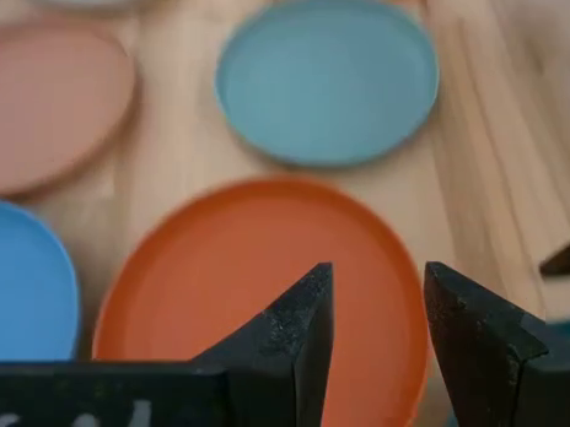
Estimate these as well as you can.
Input: In the wrist view, how should the gripper be shifted to sit in line with the light blue plate at <328, 73>?
Output: 2.6 centimeters left, then 4.5 centimeters up
Input: The terracotta plate at <44, 70> is to the right of the end effector, true?
Output: No
Input: Looking at the image, how far left or right of the fingertips is the orange plate at <238, 244>?
Output: 8.4 centimeters left
Input: in the cam frame, jaws up or down toward the terracotta plate at <44, 70>
Output: Up
